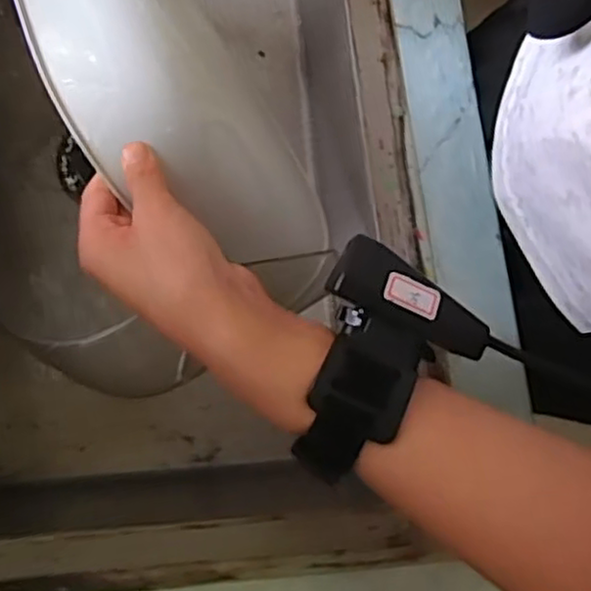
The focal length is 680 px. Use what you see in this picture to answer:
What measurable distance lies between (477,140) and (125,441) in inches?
16.07

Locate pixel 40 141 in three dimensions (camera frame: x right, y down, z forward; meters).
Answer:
(-0.255, -0.154, 0.653)

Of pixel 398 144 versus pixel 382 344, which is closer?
pixel 382 344

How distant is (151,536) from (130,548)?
1.4cm

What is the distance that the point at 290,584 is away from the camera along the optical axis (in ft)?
1.44

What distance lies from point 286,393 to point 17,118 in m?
0.51

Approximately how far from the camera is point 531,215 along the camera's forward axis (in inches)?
15.79

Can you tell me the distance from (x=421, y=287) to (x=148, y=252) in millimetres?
119

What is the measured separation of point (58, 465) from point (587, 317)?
46.2cm

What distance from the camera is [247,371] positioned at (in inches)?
10.70

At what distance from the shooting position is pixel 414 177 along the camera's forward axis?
1.591ft

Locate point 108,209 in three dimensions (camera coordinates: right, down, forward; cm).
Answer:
(-9.1, -4.2, 32.4)

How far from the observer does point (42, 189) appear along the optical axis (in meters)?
0.65

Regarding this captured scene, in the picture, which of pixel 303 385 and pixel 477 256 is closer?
pixel 303 385

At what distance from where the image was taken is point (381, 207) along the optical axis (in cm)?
47.7

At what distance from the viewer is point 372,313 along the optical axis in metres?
0.30

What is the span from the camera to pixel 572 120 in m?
0.34

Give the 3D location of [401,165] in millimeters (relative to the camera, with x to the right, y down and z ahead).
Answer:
(75, -94, 484)

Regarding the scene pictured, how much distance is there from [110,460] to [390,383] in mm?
431

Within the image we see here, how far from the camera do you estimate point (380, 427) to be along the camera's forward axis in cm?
26.3
